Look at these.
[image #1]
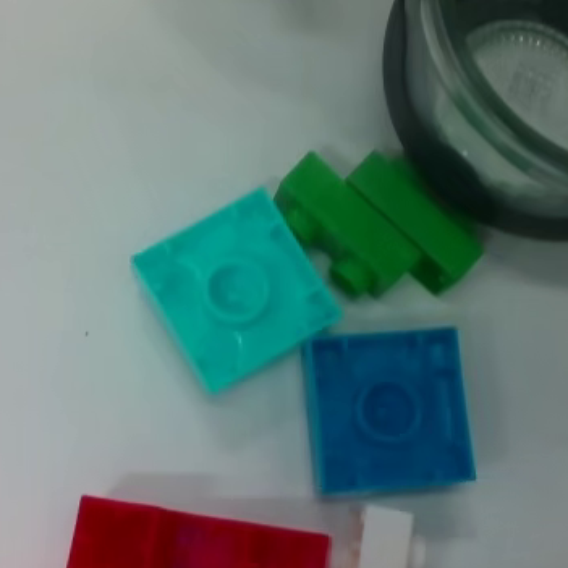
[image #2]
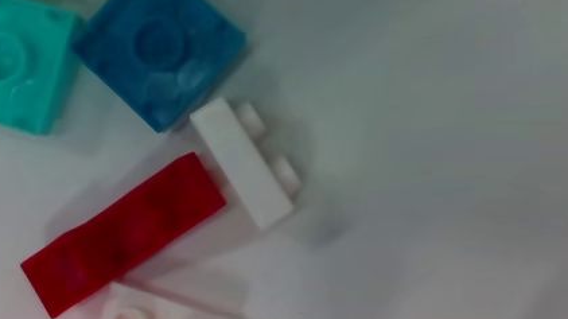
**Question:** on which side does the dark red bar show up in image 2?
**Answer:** left

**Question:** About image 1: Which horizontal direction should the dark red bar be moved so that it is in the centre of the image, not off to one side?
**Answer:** right

